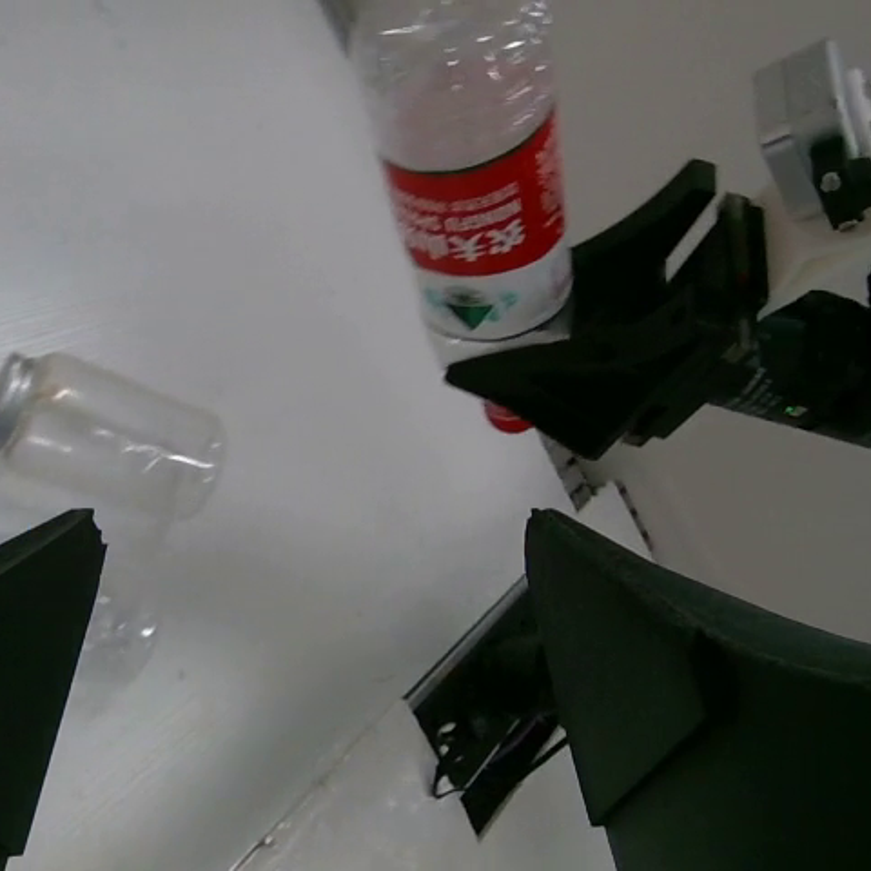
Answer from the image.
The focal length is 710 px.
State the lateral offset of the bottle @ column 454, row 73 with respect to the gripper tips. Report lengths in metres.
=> right by 0.041 m
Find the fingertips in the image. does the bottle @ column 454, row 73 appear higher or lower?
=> higher
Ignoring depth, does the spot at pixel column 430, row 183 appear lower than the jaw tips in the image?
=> no
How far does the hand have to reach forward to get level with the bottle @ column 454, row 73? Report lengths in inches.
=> 5.4 in
